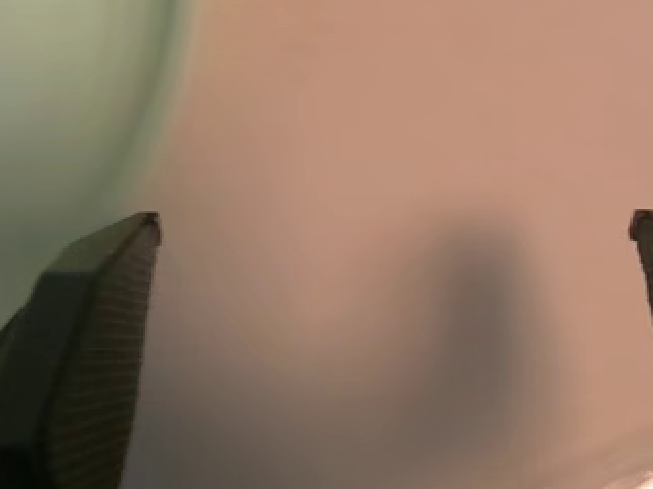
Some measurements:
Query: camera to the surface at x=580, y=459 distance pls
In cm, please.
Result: 16.9 centimetres.
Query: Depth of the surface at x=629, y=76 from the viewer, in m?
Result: 0.181 metres.
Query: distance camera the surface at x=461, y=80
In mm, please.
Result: 175 millimetres.
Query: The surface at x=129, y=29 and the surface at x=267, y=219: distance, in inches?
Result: 2.0 inches.
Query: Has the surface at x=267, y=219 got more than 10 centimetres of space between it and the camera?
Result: Yes.
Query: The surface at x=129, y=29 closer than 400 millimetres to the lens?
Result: Yes.
